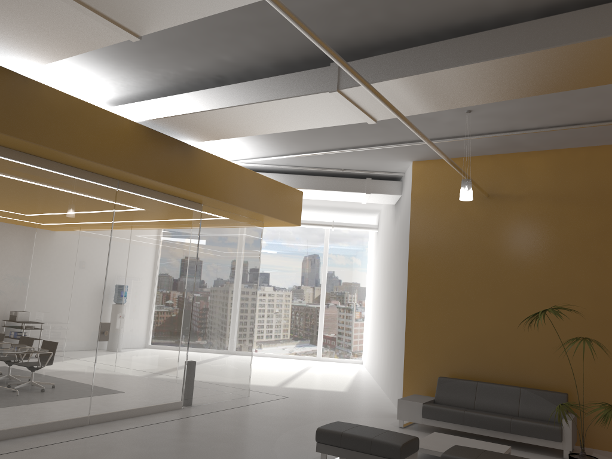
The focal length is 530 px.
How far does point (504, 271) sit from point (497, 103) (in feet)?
9.81

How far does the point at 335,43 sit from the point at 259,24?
84 centimetres

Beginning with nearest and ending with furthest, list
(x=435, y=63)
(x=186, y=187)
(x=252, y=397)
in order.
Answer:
(x=435, y=63)
(x=186, y=187)
(x=252, y=397)

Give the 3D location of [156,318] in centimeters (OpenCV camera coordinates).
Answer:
(-224, 134, 795)

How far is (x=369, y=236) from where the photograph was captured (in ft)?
57.9

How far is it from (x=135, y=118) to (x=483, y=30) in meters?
4.60

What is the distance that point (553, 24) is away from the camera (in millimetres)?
4553

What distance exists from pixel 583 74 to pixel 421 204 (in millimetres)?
4698

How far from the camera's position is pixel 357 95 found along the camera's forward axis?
5.71m

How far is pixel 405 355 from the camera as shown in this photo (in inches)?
364

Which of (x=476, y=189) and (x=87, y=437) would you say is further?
(x=476, y=189)

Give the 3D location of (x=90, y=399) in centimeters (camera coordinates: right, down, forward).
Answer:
(-283, 223, 696)

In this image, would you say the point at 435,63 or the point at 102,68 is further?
the point at 102,68

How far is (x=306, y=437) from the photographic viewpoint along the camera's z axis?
23.2ft

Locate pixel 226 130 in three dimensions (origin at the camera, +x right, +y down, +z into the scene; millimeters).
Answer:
(-1095, -1357, 7274)

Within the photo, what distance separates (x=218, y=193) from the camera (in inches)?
332

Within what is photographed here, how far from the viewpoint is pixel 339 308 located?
57.0 feet

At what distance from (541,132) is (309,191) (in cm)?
477

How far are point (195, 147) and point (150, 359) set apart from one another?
3.22m

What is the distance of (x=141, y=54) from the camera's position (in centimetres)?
619

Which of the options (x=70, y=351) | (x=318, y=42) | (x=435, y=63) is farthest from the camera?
(x=70, y=351)

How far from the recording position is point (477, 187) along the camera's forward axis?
329 inches
